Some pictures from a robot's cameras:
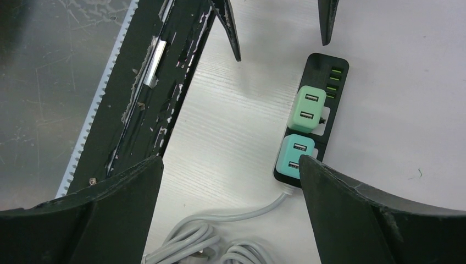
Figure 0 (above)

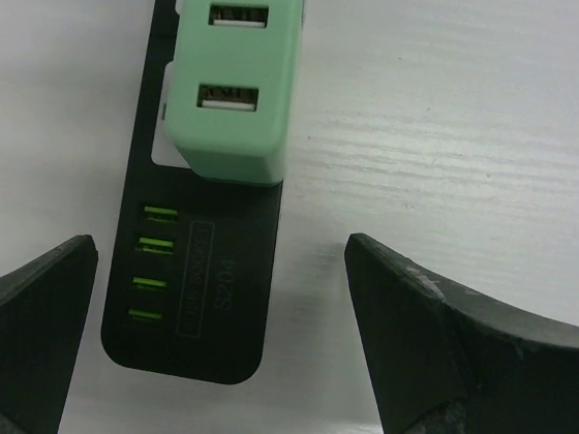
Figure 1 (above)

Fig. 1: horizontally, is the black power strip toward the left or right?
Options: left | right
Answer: left
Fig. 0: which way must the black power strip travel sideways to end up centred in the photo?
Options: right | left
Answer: left
